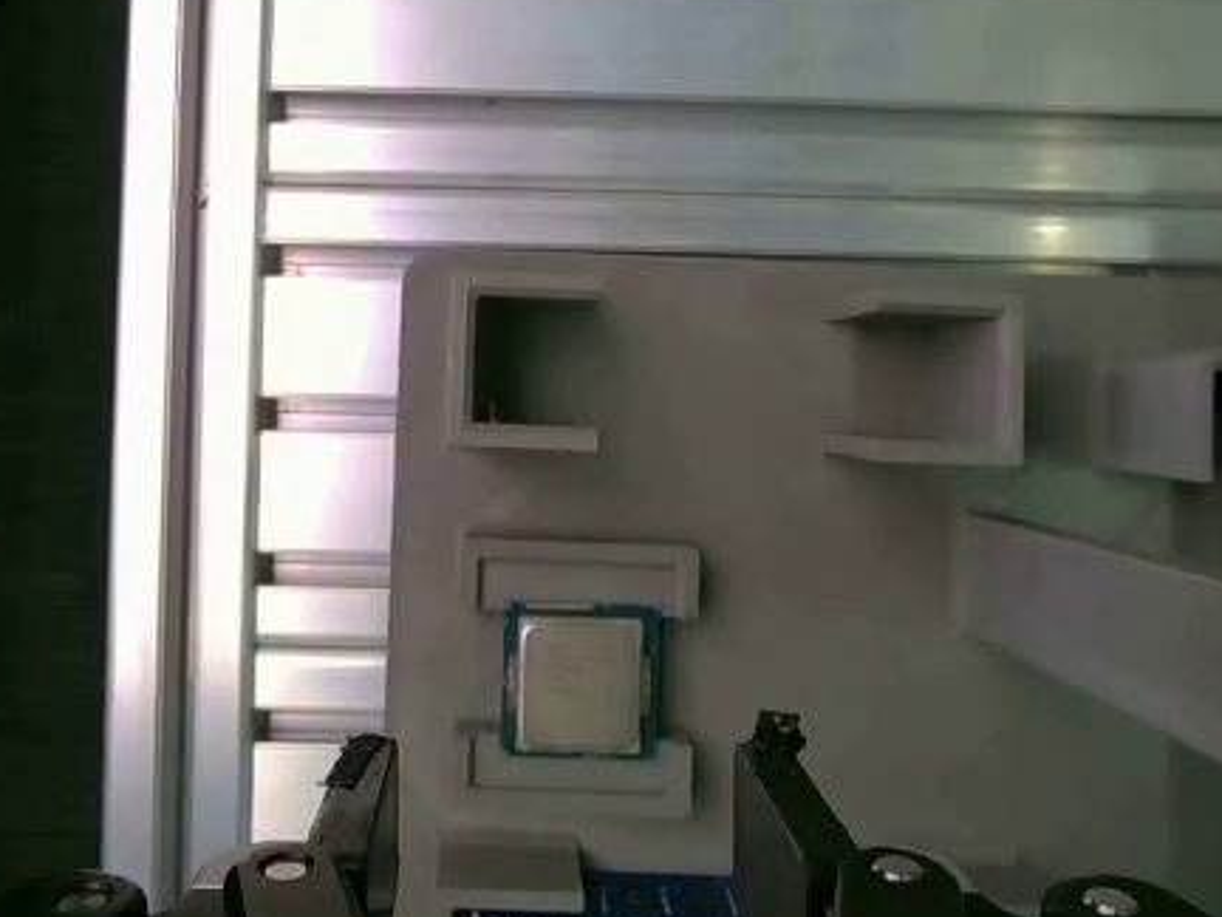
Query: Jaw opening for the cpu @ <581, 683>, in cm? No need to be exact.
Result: 4
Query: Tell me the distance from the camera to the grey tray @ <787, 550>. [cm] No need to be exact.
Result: 28
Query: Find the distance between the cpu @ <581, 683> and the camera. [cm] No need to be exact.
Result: 27
